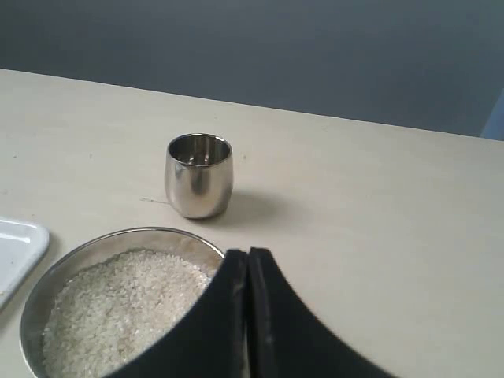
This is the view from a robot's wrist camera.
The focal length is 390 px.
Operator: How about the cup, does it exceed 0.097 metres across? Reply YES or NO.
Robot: NO
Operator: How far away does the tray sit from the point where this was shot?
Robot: approx. 0.369 metres
